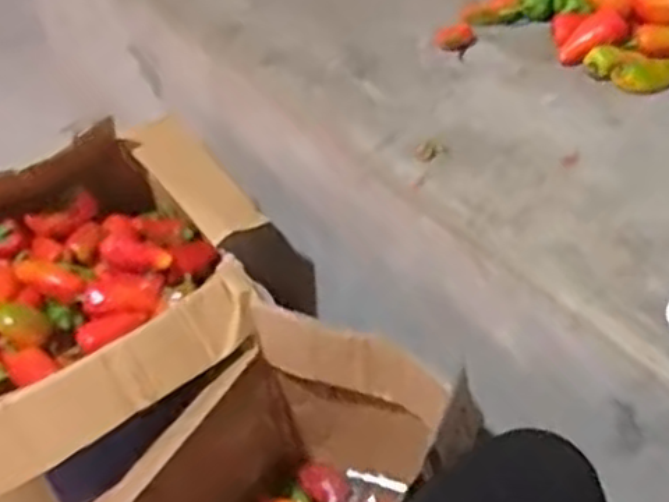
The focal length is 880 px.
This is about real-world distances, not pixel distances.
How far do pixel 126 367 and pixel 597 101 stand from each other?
55.5 cm

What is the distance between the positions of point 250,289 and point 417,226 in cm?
19.8

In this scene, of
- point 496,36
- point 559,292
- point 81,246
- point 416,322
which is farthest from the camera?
point 81,246

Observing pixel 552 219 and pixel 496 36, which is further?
pixel 496 36

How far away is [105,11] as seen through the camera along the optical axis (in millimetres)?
1710

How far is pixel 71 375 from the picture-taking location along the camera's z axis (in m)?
0.909

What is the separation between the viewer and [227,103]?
1060mm

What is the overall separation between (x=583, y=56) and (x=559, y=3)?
8.8 centimetres

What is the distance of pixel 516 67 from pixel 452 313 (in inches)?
12.03

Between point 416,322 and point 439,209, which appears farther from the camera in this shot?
point 416,322

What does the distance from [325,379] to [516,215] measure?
26.0 cm

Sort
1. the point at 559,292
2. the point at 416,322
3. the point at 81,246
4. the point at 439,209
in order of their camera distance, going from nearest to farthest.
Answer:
the point at 559,292 < the point at 439,209 < the point at 416,322 < the point at 81,246

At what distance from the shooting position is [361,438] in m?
1.091

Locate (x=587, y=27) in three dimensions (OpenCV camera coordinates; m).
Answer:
(0.286, -0.254, 0.963)

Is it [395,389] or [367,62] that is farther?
[367,62]

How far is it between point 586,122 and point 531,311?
217mm

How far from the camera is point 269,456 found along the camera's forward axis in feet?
3.505

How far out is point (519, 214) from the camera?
813 millimetres

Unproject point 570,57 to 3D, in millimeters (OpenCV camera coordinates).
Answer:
(266, -218, 963)

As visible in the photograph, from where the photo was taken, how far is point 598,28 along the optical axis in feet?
3.133

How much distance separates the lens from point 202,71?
108.6 centimetres

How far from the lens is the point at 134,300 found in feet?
3.413

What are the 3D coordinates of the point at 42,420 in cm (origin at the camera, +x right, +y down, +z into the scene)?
(-27.5, 15.9, 90.3)
